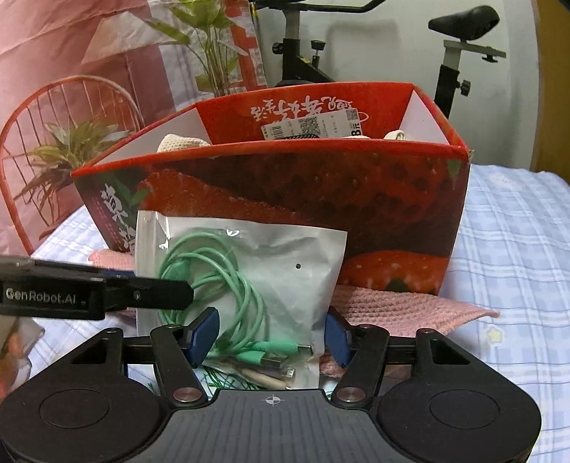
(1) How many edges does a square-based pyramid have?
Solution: Eight edges
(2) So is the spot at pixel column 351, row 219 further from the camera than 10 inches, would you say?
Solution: No
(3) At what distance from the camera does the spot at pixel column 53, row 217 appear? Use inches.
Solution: 20.4
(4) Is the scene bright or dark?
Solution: The scene is brightly and fairly evenly lit.
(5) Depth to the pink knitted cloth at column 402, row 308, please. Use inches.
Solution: 5.9
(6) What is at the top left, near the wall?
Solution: A green leafy plant
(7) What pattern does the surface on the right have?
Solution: It has a pale blue and white checked pattern.
